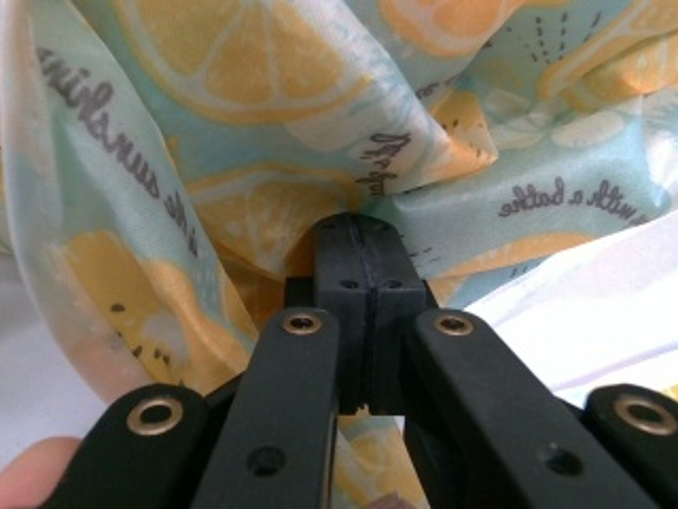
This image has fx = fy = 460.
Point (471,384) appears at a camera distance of 6.1 centimeters.
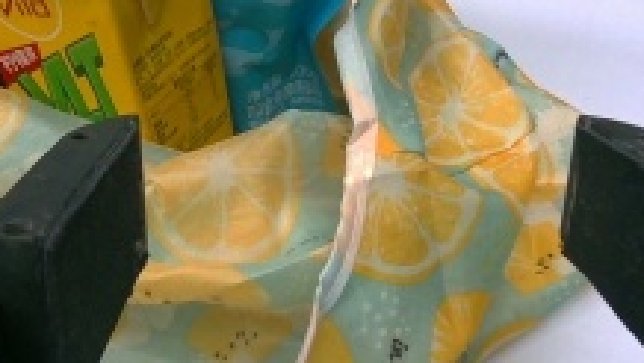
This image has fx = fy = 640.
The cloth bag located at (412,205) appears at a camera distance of 16.2 centimeters.
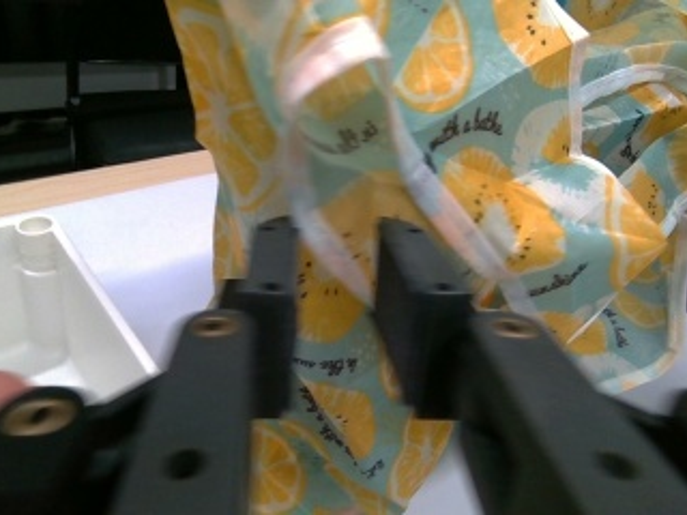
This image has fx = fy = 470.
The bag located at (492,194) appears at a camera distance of 13.4 centimeters.
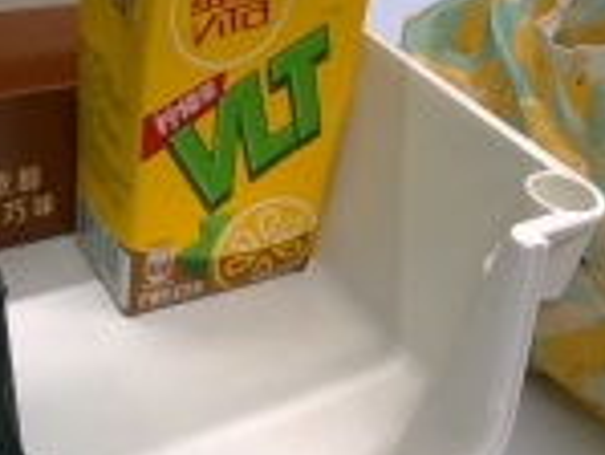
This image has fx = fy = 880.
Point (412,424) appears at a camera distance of 23.7 centimeters.
